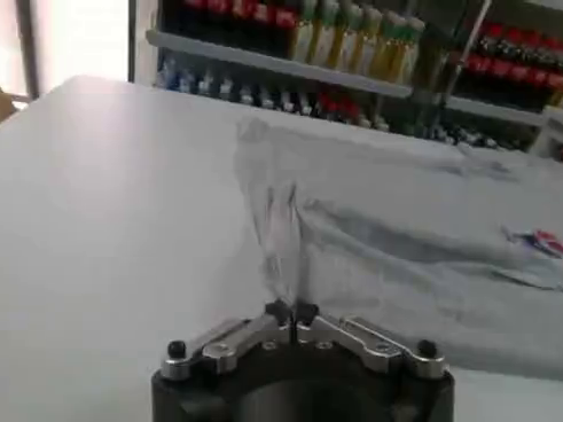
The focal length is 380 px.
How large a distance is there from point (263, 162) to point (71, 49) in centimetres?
177.1

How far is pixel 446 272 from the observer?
0.965ft

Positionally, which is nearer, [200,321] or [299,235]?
[200,321]

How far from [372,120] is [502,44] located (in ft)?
1.566

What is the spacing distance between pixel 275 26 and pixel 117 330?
1.197m

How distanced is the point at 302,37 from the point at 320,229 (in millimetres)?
1071

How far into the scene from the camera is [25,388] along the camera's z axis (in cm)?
16.0

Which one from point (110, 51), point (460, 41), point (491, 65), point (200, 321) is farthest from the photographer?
point (110, 51)

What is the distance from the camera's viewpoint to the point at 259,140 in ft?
1.466

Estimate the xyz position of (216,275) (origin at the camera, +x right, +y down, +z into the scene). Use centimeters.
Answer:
(-4.3, 4.2, 24.6)

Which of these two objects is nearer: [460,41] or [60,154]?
[60,154]

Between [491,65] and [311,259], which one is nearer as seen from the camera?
[311,259]

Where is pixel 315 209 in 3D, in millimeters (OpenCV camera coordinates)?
(29, -1, 326)

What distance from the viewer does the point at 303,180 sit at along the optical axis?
0.375 meters

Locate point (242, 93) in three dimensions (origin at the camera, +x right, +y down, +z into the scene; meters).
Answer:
(-0.136, -0.408, 1.315)

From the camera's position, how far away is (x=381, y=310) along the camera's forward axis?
23.8cm

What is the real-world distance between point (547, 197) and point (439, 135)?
1.032 meters

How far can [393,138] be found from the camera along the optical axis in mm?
574

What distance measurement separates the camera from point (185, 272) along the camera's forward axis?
24.2cm

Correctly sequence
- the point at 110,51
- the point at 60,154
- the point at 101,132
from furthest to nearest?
the point at 110,51 > the point at 101,132 > the point at 60,154

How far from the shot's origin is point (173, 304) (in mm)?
218

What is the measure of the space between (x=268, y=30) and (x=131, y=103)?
0.881m

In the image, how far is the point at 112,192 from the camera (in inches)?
11.74
